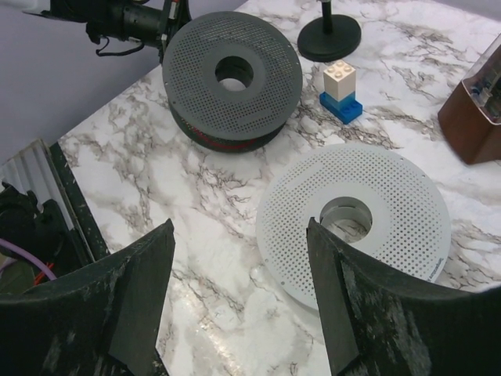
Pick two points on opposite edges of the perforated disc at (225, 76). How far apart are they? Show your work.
Real size ≈ 19.5 cm
Endpoints: (163, 76), (301, 76)
Apparent size = 301 − 163 = 138 px
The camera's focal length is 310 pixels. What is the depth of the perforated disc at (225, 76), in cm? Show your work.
Distance = focal length × real size ÷ apparent size = 310 × 19.5 ÷ 138 = 43.8 cm
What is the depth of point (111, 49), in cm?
63.5
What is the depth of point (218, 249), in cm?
42.6
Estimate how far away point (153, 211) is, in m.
0.489
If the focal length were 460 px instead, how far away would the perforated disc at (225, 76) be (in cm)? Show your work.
Distance = focal length × real size ÷ apparent size = 460 × 19.5 ÷ 138 = 65.0 cm
